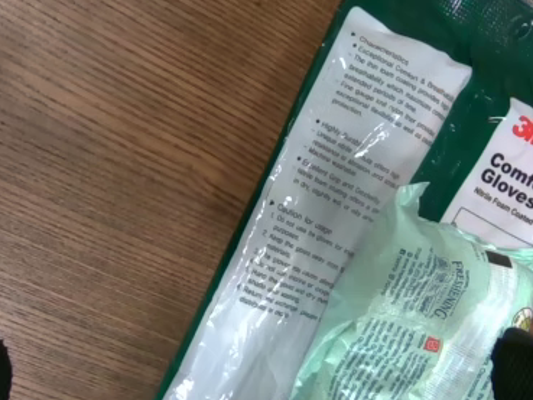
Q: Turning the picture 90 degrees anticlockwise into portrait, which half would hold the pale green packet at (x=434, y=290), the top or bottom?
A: top
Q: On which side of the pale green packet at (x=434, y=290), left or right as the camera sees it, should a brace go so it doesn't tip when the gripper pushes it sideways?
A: right
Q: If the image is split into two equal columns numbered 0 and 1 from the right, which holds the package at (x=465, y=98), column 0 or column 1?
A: column 0
